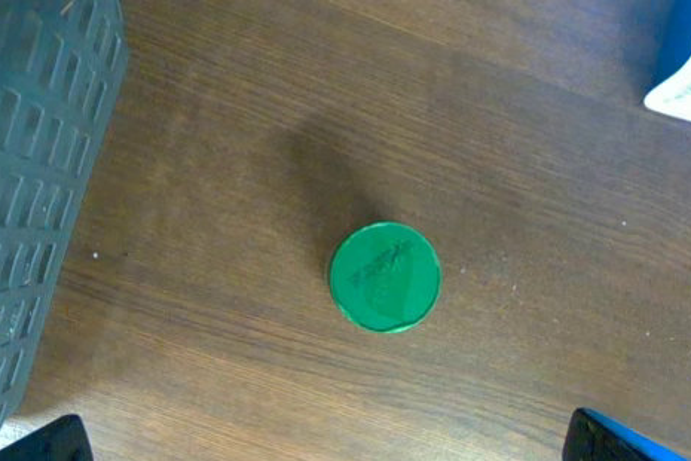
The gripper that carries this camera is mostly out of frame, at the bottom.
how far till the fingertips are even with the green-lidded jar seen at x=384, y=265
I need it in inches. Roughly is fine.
7

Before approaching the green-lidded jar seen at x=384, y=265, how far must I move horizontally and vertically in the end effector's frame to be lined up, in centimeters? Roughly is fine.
3 to the right, 5 down

